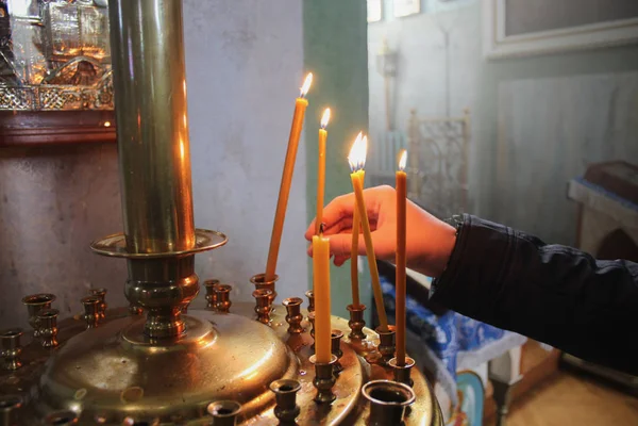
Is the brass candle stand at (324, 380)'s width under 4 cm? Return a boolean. true
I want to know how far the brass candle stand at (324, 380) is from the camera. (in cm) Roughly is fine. 69 cm
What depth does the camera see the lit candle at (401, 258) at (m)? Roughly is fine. 0.69 m
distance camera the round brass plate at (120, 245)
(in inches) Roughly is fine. 29 in
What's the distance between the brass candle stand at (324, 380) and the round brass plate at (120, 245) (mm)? 237 mm
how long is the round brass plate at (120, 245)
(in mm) 133 mm
